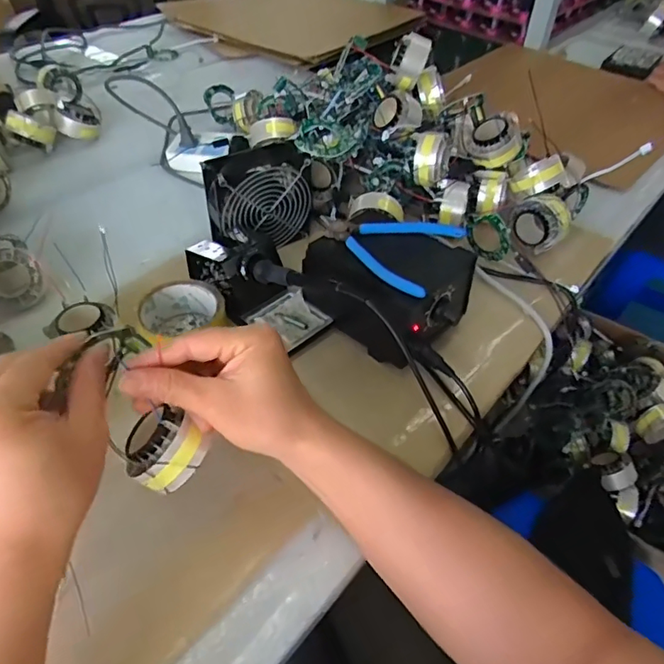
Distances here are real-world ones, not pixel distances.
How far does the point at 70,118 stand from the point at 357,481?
76.6cm

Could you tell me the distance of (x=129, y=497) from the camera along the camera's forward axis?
0.421m

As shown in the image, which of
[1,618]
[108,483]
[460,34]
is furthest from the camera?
[460,34]

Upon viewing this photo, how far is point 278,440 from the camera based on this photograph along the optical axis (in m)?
0.340

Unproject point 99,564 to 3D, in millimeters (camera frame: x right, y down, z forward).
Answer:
(-181, 181, 400)

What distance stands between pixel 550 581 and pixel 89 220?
0.699 meters

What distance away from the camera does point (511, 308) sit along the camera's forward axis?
0.585 metres

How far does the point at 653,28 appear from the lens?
1203 mm

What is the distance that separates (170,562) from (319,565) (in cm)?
13.2

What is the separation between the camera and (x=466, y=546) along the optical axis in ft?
1.137

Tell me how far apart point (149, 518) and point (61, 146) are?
0.673 meters

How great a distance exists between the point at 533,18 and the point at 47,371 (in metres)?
1.267

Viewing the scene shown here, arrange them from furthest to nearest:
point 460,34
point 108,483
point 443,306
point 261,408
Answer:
point 460,34, point 443,306, point 108,483, point 261,408

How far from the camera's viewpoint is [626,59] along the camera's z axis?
1.146 metres

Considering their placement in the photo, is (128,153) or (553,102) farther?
(553,102)

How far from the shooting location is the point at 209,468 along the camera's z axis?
0.450 m

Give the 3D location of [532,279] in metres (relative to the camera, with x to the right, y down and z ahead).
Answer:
(0.235, -0.061, 0.602)

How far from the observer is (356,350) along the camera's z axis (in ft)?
1.735

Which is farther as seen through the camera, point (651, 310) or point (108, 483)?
point (651, 310)

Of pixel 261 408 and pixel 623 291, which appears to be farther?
pixel 623 291

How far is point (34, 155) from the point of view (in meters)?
0.817

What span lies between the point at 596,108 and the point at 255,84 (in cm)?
71.9

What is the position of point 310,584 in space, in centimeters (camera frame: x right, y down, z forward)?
(-1.6, 18.5, 37.5)
